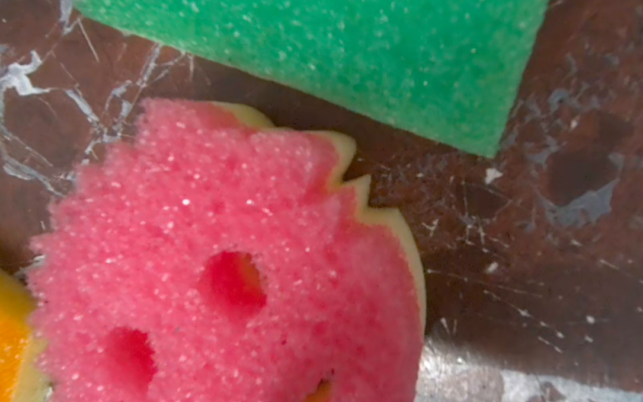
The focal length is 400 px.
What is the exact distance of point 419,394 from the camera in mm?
123

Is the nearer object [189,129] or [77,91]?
[189,129]

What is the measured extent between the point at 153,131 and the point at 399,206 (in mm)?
65

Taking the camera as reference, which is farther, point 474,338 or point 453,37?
point 474,338

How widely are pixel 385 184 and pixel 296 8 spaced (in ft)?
0.161

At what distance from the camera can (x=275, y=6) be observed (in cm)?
9.8

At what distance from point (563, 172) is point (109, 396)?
12.6cm

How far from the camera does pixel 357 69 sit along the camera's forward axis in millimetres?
94

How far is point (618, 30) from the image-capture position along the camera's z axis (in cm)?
9.0

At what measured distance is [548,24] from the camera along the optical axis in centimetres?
9.5

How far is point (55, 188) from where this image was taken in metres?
0.155

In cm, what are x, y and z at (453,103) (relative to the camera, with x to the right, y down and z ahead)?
(3.0, -2.0, 8.6)

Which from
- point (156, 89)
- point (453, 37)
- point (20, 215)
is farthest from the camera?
point (20, 215)

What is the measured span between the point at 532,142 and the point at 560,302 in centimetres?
4.3

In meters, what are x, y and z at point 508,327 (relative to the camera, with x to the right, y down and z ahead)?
(0.055, 0.035, 0.111)

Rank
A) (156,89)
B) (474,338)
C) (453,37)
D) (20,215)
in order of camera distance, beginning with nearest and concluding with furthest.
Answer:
1. (453,37)
2. (474,338)
3. (156,89)
4. (20,215)

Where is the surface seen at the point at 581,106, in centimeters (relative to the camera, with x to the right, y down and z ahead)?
(6.8, -2.3, 9.5)

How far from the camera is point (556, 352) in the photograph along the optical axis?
107 mm

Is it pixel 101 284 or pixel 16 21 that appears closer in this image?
pixel 101 284

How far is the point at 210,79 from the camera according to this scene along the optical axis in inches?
5.09

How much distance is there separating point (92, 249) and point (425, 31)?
8.9cm

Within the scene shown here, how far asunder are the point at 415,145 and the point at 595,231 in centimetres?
5.4

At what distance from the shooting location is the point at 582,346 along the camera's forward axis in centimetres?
10.4
